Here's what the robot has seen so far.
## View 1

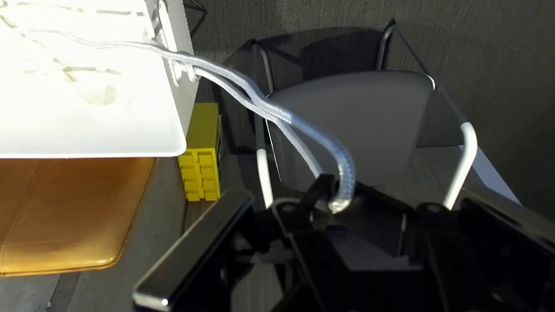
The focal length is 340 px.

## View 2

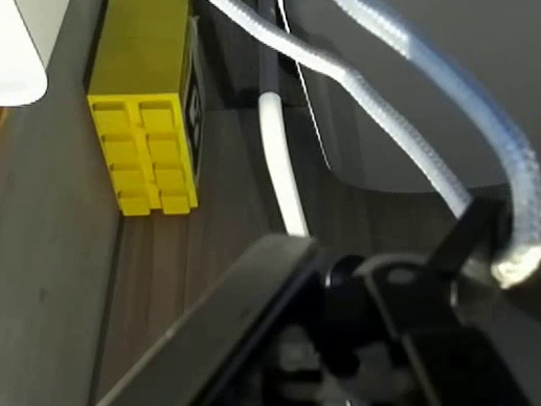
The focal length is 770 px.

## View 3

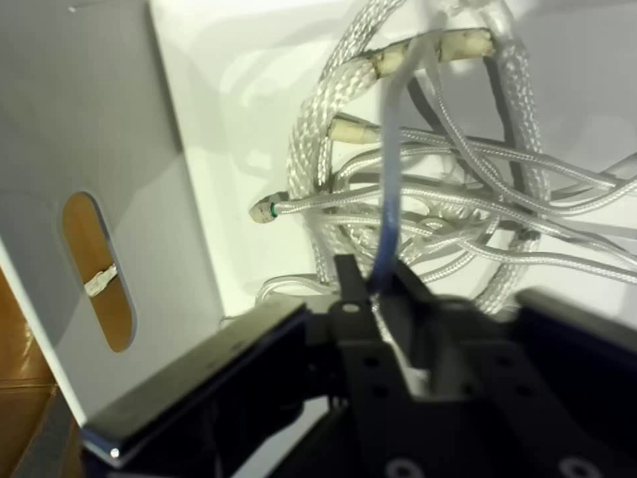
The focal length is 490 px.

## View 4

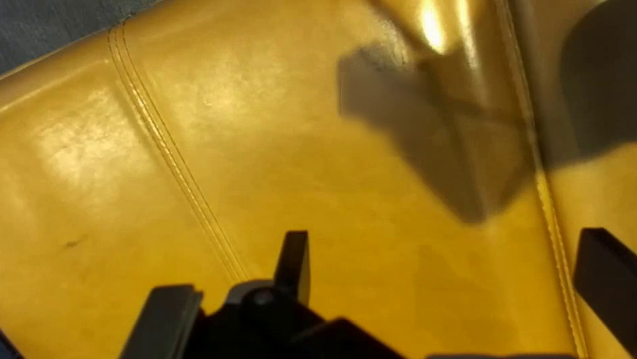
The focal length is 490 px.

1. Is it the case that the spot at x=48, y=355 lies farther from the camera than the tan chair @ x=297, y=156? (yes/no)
yes
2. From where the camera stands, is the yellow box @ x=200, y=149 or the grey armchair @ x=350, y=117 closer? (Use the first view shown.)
the grey armchair
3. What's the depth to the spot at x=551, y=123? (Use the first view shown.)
1.62 meters
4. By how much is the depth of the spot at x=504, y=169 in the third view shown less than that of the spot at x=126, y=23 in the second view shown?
1.12 meters
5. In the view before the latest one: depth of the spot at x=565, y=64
0.27 meters
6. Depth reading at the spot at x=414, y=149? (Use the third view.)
0.30 meters
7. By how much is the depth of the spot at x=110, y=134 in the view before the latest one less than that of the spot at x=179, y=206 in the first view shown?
1.07 meters
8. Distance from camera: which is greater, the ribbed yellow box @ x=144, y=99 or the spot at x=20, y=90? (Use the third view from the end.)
the ribbed yellow box @ x=144, y=99
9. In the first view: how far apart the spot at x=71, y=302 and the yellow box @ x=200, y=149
0.75 meters
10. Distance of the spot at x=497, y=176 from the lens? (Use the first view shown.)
1.55 meters
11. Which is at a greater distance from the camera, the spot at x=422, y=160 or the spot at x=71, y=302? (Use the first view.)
the spot at x=422, y=160
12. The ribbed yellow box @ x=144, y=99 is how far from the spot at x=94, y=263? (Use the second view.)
0.29 meters
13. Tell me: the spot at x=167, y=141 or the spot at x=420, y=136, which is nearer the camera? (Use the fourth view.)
the spot at x=420, y=136
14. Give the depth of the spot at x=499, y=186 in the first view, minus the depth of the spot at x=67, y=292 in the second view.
0.31 meters
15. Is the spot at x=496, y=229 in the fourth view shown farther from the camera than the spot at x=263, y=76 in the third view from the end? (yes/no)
no
